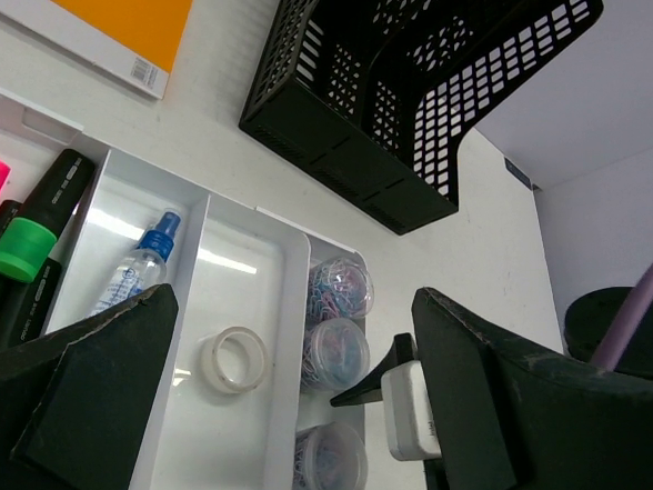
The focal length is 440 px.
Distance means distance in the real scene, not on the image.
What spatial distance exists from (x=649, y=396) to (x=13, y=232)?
297 mm

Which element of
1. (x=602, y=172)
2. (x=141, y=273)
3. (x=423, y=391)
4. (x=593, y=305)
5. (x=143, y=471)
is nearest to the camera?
(x=423, y=391)

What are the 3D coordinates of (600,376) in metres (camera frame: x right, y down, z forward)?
(0.045, 0.022, 0.074)

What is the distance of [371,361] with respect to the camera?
18.27 inches

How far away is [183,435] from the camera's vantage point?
306 millimetres

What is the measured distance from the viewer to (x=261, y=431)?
1.142 feet

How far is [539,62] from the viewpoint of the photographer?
0.51 m

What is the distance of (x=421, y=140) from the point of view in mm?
616

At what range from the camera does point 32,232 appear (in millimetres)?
253

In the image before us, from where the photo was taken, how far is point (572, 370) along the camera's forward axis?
0.251 feet

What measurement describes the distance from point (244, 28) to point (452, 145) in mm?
289

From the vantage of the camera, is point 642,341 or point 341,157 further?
point 341,157

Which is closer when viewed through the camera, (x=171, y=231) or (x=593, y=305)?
(x=593, y=305)

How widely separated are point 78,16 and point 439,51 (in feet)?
1.50

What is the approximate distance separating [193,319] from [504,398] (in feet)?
0.97

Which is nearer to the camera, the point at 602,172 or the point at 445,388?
the point at 445,388

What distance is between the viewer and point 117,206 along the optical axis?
32.5 cm

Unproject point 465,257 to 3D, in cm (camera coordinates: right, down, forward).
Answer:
(21.1, 1.9, 66.9)

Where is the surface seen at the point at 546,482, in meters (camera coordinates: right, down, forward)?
(0.035, 0.038, 0.070)

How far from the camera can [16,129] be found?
0.929 feet

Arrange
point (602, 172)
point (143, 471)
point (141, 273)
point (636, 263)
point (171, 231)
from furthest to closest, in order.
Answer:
1. point (602, 172)
2. point (636, 263)
3. point (171, 231)
4. point (141, 273)
5. point (143, 471)

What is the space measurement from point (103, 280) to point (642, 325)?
0.32 metres

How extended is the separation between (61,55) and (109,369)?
1.110 ft
